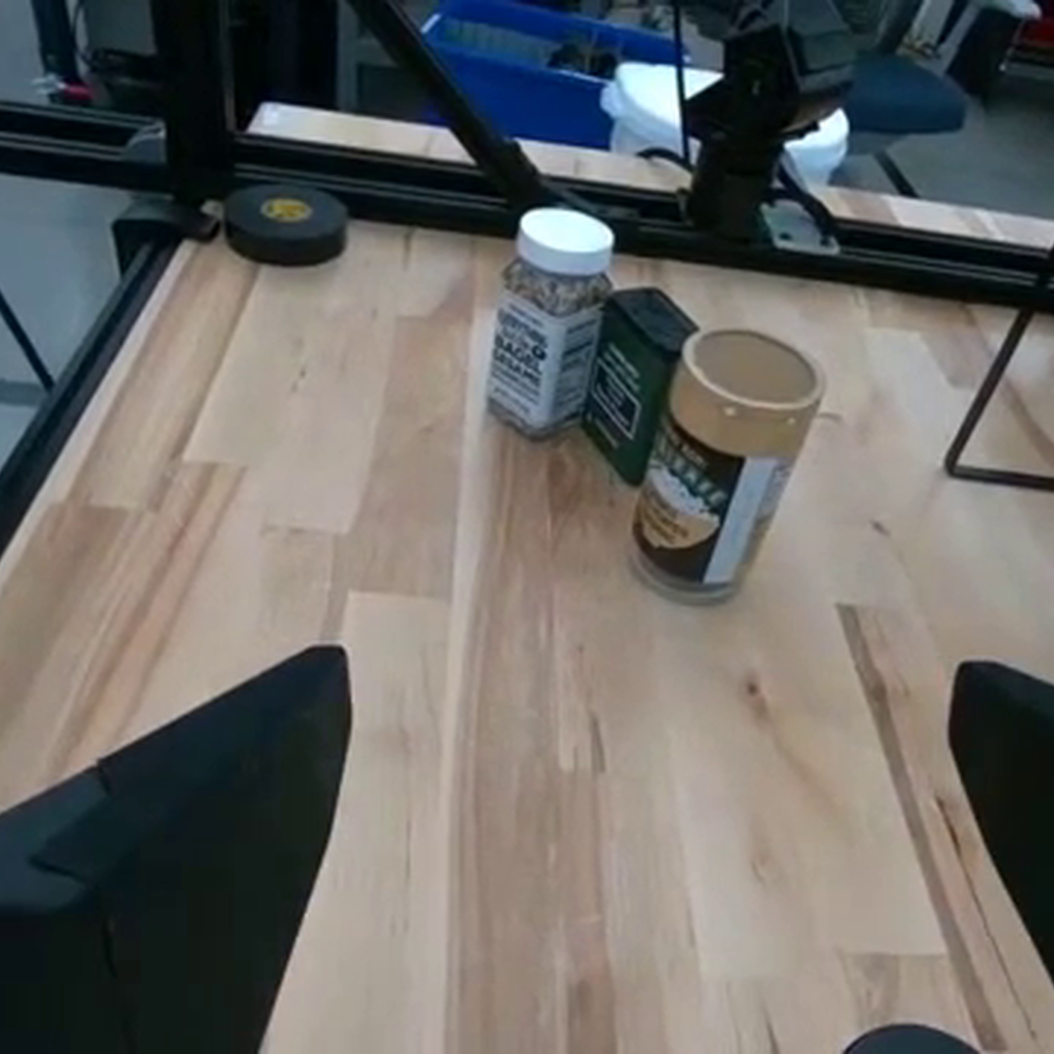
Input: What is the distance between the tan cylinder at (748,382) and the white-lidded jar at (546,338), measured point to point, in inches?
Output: ~4.6in.
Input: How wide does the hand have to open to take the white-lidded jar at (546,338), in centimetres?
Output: ~5.1cm.
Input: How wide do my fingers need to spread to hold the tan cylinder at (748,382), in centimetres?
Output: ~5.4cm.
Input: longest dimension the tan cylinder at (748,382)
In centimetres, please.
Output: ~11.9cm.
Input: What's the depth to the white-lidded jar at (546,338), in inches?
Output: ~18.1in.
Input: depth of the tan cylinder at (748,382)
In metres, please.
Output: ~0.385m.
